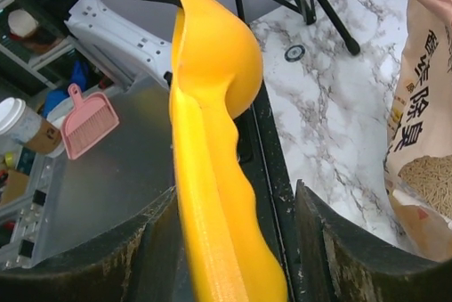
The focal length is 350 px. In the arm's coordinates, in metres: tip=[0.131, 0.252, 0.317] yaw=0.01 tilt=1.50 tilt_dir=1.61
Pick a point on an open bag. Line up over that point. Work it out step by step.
Open bag: pixel (430, 109)
Spot straight below the gripper: (239, 192)
Error right in the picture ≈ 0.095 m
Error up in the picture ≈ 0.085 m
Picture right, in the arm's axes = (cos(yaw), sin(yaw)) = (cos(0.01), sin(0.01)) = (1.000, 0.010)
Picture up, in the arm's axes = (-sin(yaw), cos(yaw)) = (-0.010, 1.000)
Move = error right · picture right + error up · picture up = 0.095 · (1.000, 0.010) + 0.085 · (-0.010, 1.000) = (0.094, 0.086) m
Target = tip + move = (0.131, 0.252) + (0.094, 0.086) = (0.225, 0.338) m
Distance to move = √(0.094² + 0.086²) = 0.127 m
Lined up already (within 0.02 m)? 0.127 ≥ 0.02, so no
